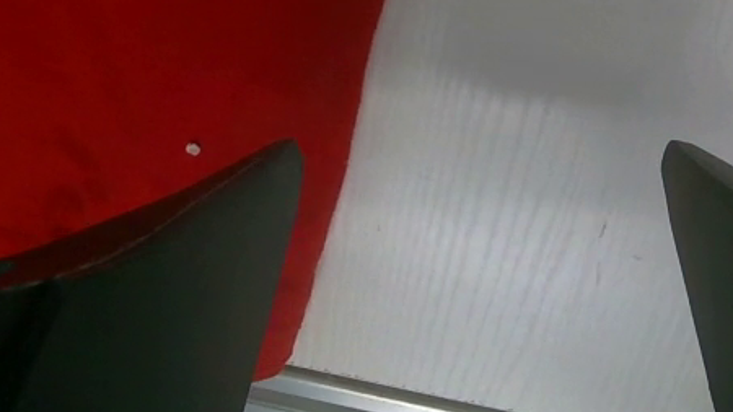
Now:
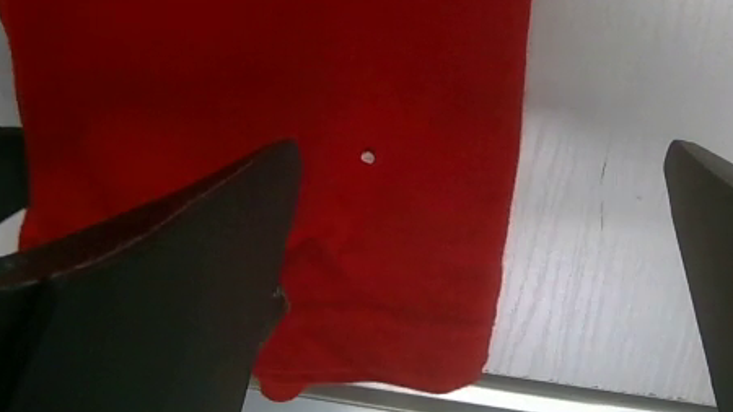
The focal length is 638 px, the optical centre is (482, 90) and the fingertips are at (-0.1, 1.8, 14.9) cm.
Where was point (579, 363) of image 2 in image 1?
[565, 402]
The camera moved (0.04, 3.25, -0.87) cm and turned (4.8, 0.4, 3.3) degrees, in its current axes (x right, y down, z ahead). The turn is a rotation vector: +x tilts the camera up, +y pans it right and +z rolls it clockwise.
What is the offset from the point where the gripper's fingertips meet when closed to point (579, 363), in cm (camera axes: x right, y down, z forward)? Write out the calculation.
In image 1: (565, 402)
Lens distortion: small
With the camera's turn undone = (565, 402) rotated by (-4.8, -0.4, -3.3) degrees = (584, 465)
Parallax in y = 465 − 363 = 102 px
Pixels from centre = 465 − 90 = 375 px
Depth = (focal length × move down − pixels from centre × move ahead) / parallax = (638 × 3.25 − 375 × (-0.87)) / 102 = (2073.5 − (-326.25)) / 102 = 2399.75 / 102 = 23.5 cm
Right of the camera = (x − centre x) × depth / focal length = (579 − 482) × 23.5 / 638 = 3.6 cm
Down from the camera = (y − centre y) × depth / focal length = (363 − 90) × 23.5 / 638 = 10.1 cm
Offset = (right, down, depth) − fingertips = (3.6, 10.1, 23.5) − (-0.1, 1.8, 14.9) = (3.7, 8.3, 8.6) cm
Between the fingers? no
